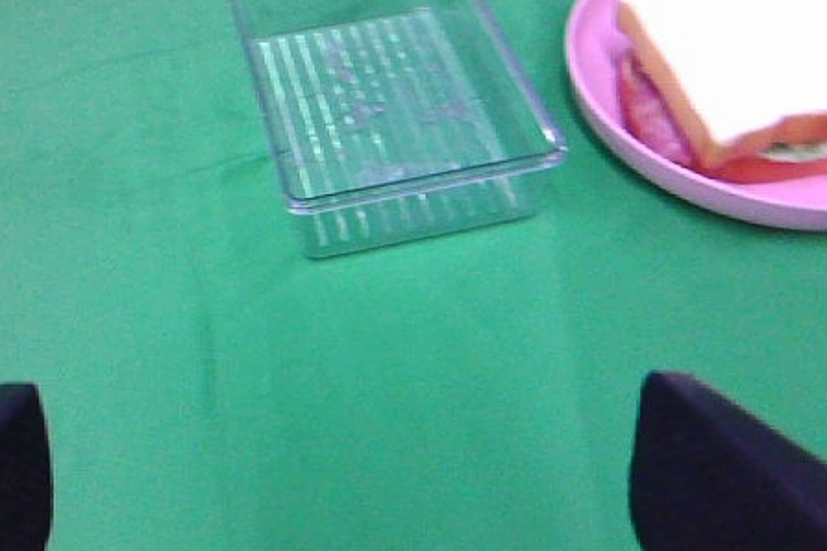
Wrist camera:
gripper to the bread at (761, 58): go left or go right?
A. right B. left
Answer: A.
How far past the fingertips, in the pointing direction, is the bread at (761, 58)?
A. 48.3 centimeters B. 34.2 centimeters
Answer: B.
